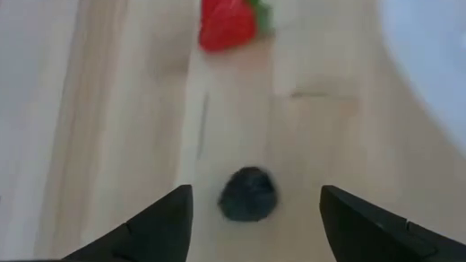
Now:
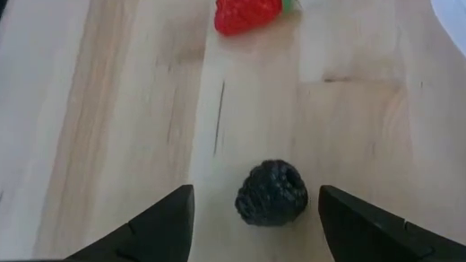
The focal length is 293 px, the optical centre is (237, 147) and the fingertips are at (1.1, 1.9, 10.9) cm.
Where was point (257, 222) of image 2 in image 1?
[237, 218]
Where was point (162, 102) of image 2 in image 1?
[150, 112]
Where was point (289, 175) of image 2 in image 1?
[263, 179]
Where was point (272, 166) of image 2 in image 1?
[249, 173]
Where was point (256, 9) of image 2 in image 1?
[236, 31]
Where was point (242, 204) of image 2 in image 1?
[224, 203]
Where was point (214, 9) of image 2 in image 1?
[198, 27]
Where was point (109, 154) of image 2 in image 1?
[103, 159]
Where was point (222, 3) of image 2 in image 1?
[206, 22]
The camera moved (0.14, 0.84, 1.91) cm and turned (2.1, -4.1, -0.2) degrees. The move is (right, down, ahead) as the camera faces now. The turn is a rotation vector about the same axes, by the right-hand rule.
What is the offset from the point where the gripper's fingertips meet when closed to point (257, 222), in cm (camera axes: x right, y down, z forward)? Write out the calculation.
In image 1: (237, 218)
Lens distortion: small
Corrected for the turn = (237, 218) rotated by (-2.1, 4.1, 0.2) degrees = (258, 230)
Shift in y = 230 − 222 = 8 px, too small to triangulate
Depth by eye ≈ 10.7 cm
Right of the camera = (x − centre x) × depth ÷ focal length = (257 − 237) × 10.7 ÷ 293 = 0.7 cm
Down from the camera = (y − centre y) × depth ÷ focal length = (222 − 147) × 10.7 ÷ 293 = 2.7 cm
From the fingertips = (right, down, depth) − fingertips = (0.7, 2.7, 10.7) − (1.1, 1.9, 10.9) = (-0.4, 0.8, -0.2) cm
Between the fingers? yes
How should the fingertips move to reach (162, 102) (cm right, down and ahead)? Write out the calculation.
In image 1: (150, 112)
Lens distortion: small
Corrected for the turn = (150, 112) rotated by (-2.1, 4.1, 0.2) degrees = (173, 123)
Shift in y = 123 − 102 = 21 px
Pixels from centre = 123 − 147 = -24 px
Depth = (focal length × move down − pixels from centre × move ahead) ÷ shift = (293 × 0.84 − (-24) × 1.91) ÷ 21 = (246.12 − (-45.84)) ÷ 21 = 291.96 ÷ 21 = 13.9 cm
Right of the camera = (x − centre x) × depth ÷ focal length = (162 − 237) × 13.9 ÷ 293 = -3.6 cm
Down from the camera = (y − centre y) × depth ÷ focal length = (102 − 147) × 13.9 ÷ 293 = -2.1 cm
From the fingertips = (right, down, depth) − fingertips = (-3.6, -2.1, 13.9) − (1.1, 1.9, 10.9) = (-4.7, -4.0, 3.0) cm
Between the fingers? no
